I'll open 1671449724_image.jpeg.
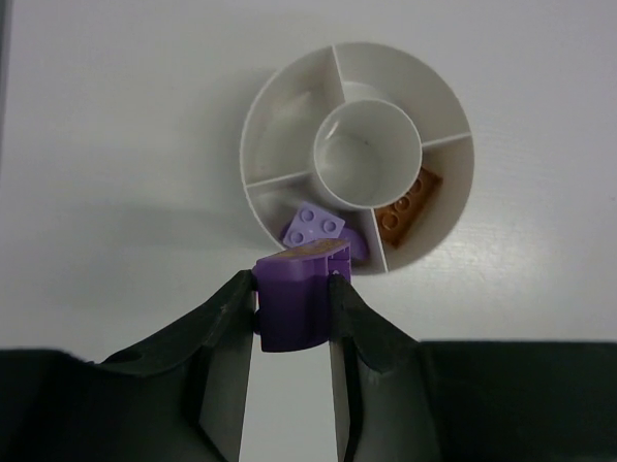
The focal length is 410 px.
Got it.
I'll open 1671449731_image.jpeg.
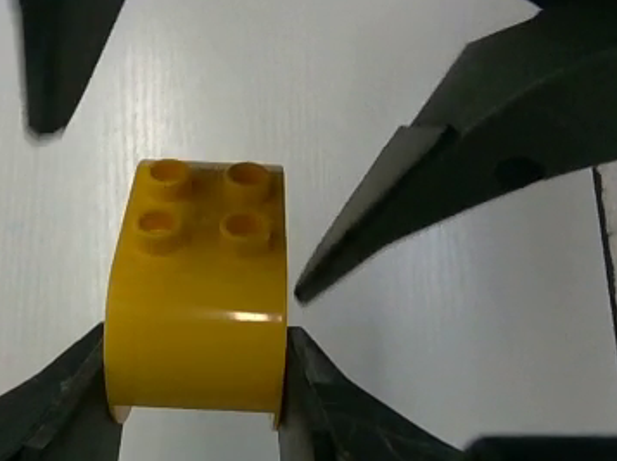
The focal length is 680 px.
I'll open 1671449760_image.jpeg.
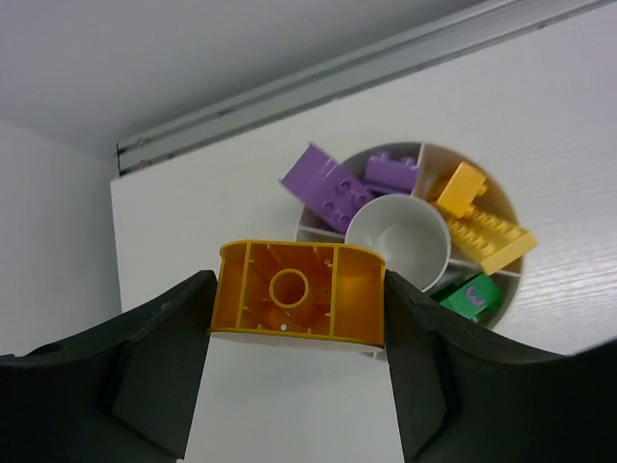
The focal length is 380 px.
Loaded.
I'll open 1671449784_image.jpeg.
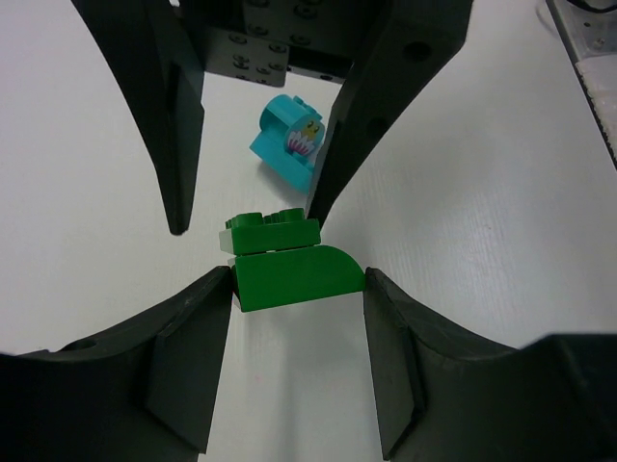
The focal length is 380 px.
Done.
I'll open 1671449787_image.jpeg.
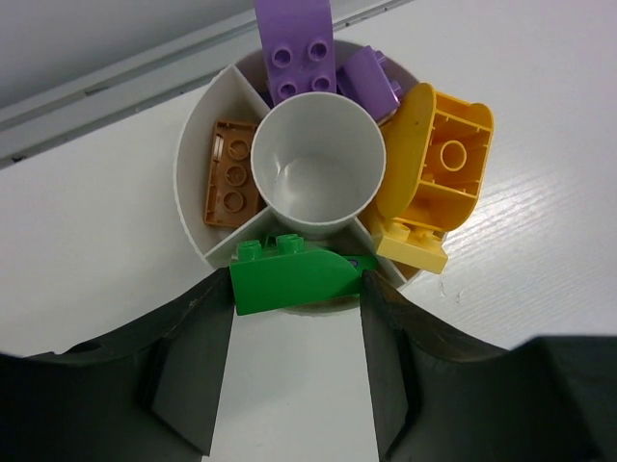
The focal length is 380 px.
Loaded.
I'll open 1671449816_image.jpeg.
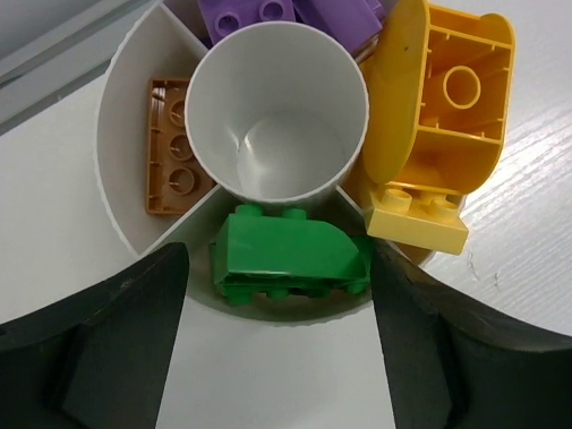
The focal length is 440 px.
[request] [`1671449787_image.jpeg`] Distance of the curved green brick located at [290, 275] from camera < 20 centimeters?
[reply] yes
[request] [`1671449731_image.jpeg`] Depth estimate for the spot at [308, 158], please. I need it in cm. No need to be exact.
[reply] I'd estimate 39 centimeters.
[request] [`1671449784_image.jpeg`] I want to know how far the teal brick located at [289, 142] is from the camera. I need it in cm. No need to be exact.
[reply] Close to 31 centimeters.
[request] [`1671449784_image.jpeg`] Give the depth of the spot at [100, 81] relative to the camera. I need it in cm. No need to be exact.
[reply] 41 centimeters, roughly.
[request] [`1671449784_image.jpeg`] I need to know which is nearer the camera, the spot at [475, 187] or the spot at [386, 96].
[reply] The spot at [386, 96] is nearer the lens.
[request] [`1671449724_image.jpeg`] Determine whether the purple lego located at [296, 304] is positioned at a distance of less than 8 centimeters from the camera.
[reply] no
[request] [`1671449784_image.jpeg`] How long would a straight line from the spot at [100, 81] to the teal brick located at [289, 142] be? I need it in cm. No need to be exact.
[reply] 25 centimeters
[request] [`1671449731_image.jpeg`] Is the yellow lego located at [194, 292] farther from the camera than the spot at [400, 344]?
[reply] no
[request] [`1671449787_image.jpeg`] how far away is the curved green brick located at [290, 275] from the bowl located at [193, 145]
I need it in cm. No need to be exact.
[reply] Just about 11 centimeters.
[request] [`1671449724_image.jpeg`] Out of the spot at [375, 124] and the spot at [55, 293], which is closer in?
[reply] The spot at [375, 124] is nearer the lens.
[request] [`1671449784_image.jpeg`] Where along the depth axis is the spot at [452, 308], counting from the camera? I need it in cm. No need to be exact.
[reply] About 30 centimeters.
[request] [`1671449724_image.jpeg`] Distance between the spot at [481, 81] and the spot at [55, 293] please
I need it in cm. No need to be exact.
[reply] Around 40 centimeters.
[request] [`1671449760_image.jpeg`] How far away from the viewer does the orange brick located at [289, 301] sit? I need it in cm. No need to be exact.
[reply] 13 centimeters from the camera.
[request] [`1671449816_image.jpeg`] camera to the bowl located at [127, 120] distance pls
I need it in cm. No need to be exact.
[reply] Its depth is about 19 centimeters.
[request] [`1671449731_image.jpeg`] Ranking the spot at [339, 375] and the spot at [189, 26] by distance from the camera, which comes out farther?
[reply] The spot at [189, 26] is further away.
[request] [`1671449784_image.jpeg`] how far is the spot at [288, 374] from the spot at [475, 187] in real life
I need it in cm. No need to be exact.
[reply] 23 centimeters or so.
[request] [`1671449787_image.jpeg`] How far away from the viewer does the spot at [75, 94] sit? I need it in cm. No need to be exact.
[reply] Estimated at 32 centimeters.
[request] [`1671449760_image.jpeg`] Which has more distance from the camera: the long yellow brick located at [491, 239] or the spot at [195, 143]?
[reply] That would be the spot at [195, 143].
